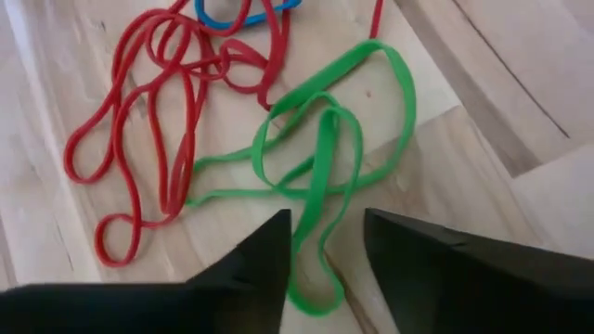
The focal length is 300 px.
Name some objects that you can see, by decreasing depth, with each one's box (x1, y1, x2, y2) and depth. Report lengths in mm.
1. red rubber band: [63, 0, 291, 267], 129 mm
2. green rubber band: [186, 40, 417, 316], 118 mm

